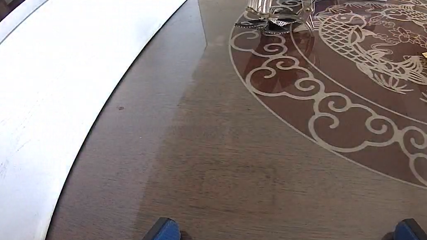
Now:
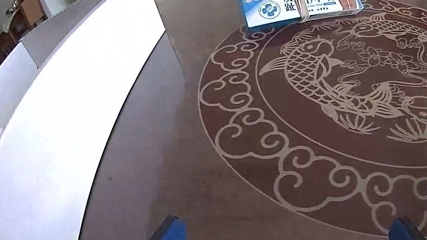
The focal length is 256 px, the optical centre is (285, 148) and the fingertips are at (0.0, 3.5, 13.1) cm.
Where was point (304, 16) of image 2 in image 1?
out of view
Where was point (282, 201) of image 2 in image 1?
[317, 139]
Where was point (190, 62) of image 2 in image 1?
[221, 16]
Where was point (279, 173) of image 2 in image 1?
[314, 113]
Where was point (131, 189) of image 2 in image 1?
[145, 118]
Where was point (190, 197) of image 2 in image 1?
[213, 128]
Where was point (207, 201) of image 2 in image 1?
[232, 133]
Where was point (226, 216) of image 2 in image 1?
[254, 147]
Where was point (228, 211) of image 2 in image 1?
[256, 145]
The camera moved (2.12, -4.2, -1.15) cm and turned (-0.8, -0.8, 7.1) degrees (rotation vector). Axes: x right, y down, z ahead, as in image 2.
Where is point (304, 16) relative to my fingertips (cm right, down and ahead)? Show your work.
Match in image 1: out of view, so can't triangulate
Estimated depth ≈ 25.5 cm
Right of the camera ≈ 2.2 cm
Down from the camera ≈ -14.5 cm
Offset = (right, down, depth) − fingertips = (2.2, -14.5, 25.5) − (0.0, 3.5, 13.1) = (2.2, -18.0, 12.4) cm
Between the fingers? no
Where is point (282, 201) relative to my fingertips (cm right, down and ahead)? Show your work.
Match in image 1: (317, 139)
Lens distortion: small
With the camera's turn undone = (317, 139) rotated by (0.8, 0.8, -7.1) degrees = (319, 131)
Shift in y = 131 − 201 = -70 px
Pixels from centre = 131 − 148 = -17 px
Depth = (focal length × move down − pixels from centre × move ahead) ÷ shift = (256 × (-4.2) − (-17) × (-1.15)) ÷ (-70) = (-1075.2 − 19.55) ÷ (-70) = -1094.75 ÷ (-70) = 15.6 cm
Right of the camera = (x − centre x) × depth ÷ focal length = (282 − 285) × 15.6 ÷ 256 = -0.2 cm
Down from the camera = (y − centre y) × depth ÷ focal length = (201 − 148) × 15.6 ÷ 256 = 3.2 cm
Offset = (right, down, depth) − fingertips = (-0.2, 3.2, 15.6) − (0.0, 3.5, 13.1) = (-0.2, -0.3, 2.5) cm
Between the fingers? no
